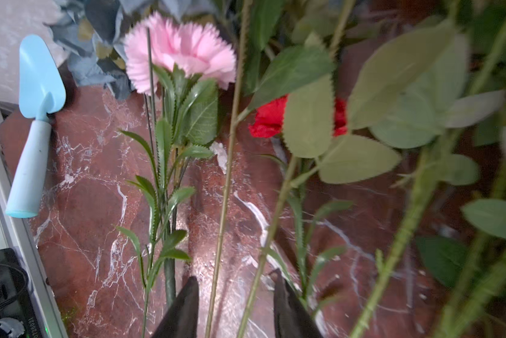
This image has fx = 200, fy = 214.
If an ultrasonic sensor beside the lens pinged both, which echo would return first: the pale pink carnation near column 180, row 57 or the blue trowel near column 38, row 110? the pale pink carnation
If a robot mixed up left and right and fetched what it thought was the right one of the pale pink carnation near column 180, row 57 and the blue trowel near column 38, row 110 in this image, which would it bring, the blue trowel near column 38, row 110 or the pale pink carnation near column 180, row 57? the blue trowel
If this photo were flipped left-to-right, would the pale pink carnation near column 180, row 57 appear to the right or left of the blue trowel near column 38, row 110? left
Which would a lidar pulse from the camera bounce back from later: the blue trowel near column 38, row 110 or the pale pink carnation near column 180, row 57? the blue trowel
